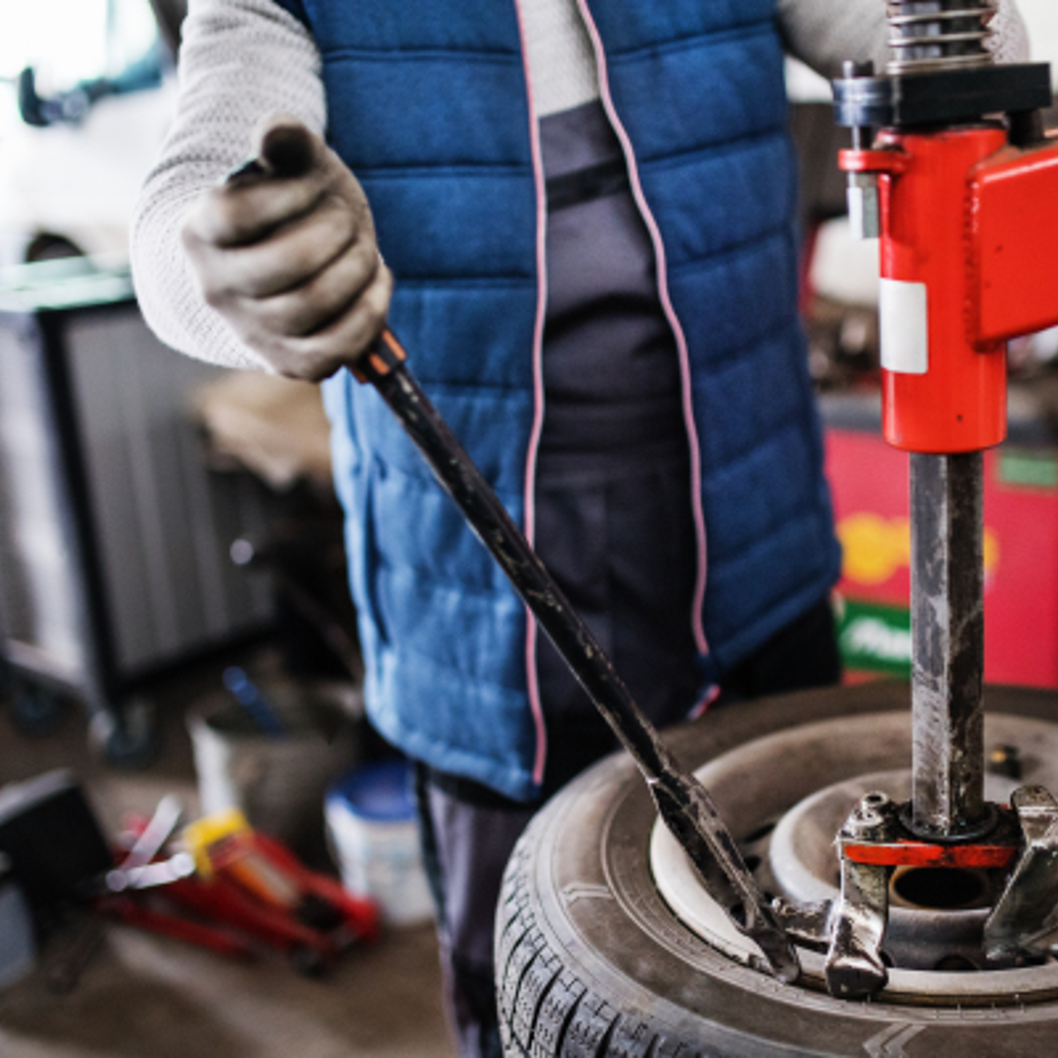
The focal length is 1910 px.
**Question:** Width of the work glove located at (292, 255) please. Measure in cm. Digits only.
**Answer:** 9.5

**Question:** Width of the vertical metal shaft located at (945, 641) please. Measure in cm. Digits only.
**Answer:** 3.8

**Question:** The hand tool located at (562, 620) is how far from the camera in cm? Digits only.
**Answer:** 106.0

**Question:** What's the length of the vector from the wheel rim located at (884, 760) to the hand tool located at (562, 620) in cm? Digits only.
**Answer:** 40.2

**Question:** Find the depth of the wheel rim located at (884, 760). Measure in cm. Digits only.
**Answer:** 138.3

